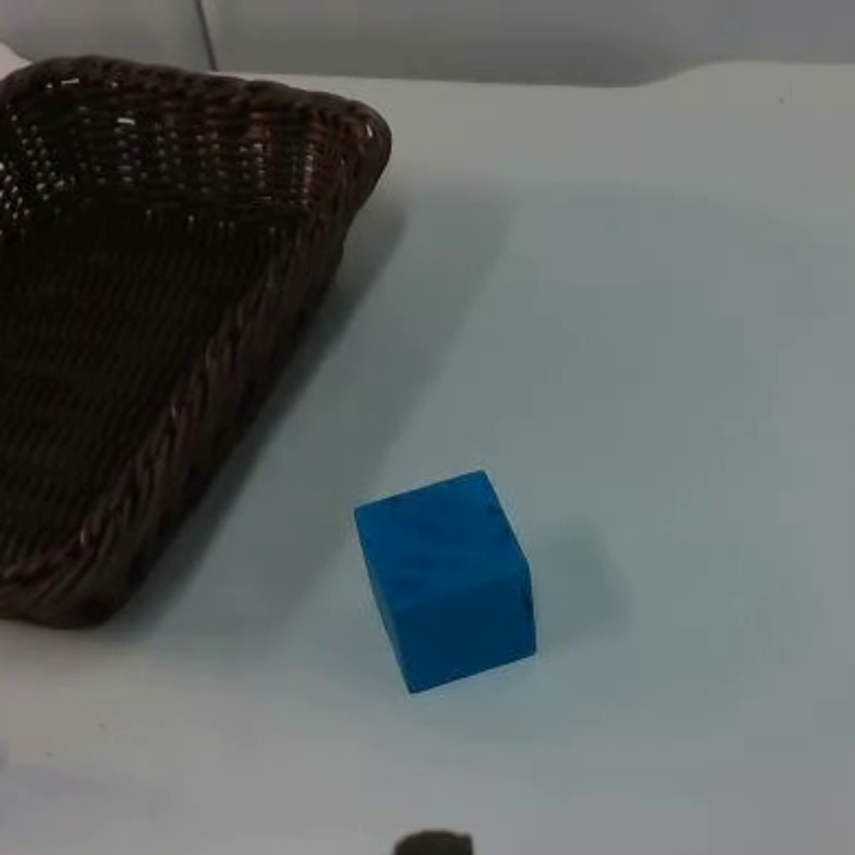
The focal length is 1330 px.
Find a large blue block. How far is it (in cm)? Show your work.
Location: (447, 582)
Edges: (421, 487), (479, 671)
Size in pixels = √((479 − 421)² + (671 − 487)²) = 193 px
True size ≈ 6.8 cm
Distance = focal length × true size / size in pixels = 1330 × 6.8 / 193 = 46.9 cm
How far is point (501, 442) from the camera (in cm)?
55.2
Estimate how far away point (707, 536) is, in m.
0.514
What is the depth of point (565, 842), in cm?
43.2
